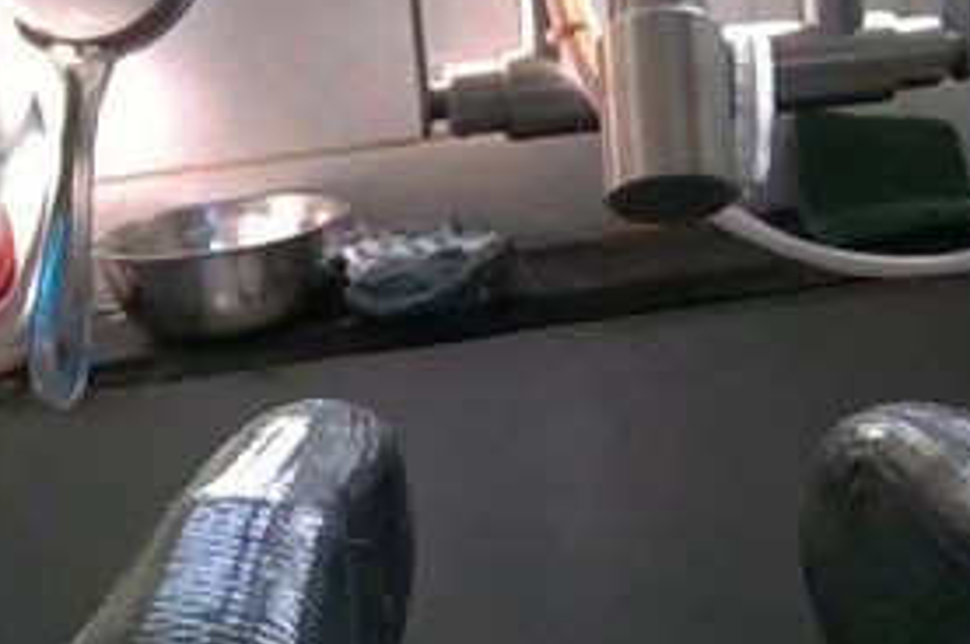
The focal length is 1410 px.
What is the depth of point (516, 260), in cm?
44.7
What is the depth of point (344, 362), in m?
0.421
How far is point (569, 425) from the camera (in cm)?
44.1
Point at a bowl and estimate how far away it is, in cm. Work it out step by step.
Pixel: (225, 267)
Opposite edges: (115, 287), (329, 251)
Size in pixels = √((329 - 115)² + (287 - 251)²) = 217 px
Actual size ≈ 6.5 cm
Distance = focal length × actual size / size in pixels = 1410 × 6.5 / 217 = 42.2 cm
